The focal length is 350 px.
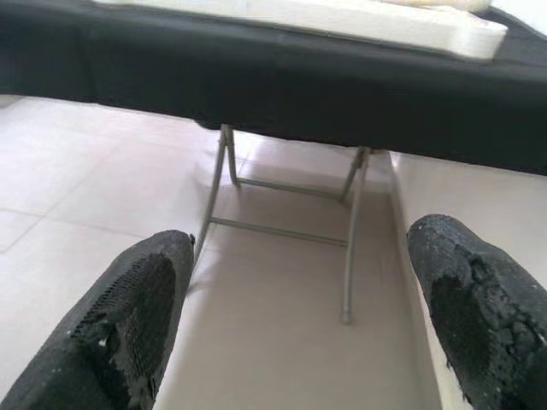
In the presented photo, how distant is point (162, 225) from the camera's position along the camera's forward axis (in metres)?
1.085

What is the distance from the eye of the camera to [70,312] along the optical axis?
64mm

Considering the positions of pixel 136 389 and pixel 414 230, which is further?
pixel 414 230

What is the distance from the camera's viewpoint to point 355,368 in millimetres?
822

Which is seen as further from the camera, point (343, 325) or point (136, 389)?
point (343, 325)

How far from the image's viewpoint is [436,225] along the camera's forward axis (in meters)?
0.088

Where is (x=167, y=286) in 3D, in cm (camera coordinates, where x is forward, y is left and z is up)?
(8.0, 2.4, -2.0)

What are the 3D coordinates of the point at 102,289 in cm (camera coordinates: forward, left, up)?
(6.7, 3.3, -1.7)

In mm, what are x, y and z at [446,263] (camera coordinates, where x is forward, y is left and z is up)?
(78, -40, -15)

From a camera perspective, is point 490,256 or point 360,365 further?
point 360,365

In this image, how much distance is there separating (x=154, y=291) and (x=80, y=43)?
45.3 centimetres

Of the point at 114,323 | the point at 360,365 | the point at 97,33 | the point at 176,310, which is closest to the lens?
the point at 114,323

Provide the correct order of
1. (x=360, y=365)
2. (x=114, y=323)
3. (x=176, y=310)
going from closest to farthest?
(x=114, y=323)
(x=176, y=310)
(x=360, y=365)

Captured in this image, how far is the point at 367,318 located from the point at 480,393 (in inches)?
35.62

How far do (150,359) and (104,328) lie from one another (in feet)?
0.054

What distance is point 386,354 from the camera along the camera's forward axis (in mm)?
845

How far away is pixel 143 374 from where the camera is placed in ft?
0.224

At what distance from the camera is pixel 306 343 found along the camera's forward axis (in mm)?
848

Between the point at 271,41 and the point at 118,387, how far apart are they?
14.63 inches

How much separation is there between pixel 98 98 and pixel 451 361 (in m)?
0.498

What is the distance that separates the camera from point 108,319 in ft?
0.200

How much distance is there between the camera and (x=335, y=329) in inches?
34.48
